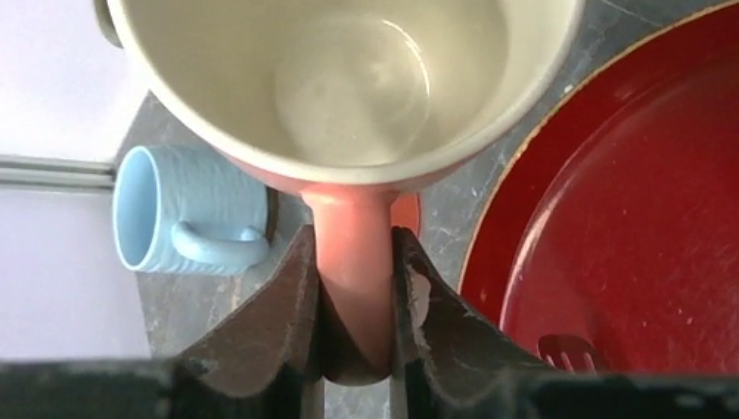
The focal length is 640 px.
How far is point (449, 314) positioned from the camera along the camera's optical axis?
3.74 inches

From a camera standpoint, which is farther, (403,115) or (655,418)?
(403,115)

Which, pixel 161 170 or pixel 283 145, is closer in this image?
pixel 283 145

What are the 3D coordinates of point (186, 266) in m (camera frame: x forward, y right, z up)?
(0.463, -0.132, -0.040)

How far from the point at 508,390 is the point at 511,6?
101mm

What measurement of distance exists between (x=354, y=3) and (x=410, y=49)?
1.8 centimetres

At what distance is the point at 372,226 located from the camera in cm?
11.3

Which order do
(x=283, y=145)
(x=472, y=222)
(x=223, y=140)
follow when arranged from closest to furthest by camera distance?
(x=223, y=140) < (x=283, y=145) < (x=472, y=222)

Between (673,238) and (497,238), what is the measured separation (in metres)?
0.079

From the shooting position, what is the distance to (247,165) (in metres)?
0.103

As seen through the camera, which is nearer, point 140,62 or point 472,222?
point 140,62

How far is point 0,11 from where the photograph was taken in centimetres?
59.7

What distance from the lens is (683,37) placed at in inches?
9.33

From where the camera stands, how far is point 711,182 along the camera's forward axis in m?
0.247

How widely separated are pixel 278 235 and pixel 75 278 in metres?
0.379

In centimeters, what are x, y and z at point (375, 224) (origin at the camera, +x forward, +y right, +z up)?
(11.4, 0.1, -0.3)

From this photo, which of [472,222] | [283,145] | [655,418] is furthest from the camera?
[472,222]

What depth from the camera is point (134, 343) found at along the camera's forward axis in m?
0.702

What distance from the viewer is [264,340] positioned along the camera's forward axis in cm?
8.5

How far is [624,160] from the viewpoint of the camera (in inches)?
10.78

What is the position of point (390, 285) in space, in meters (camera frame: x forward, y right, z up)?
(0.116, 0.004, -0.013)

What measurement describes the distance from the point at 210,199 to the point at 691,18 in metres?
0.325

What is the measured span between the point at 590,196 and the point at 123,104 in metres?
0.618
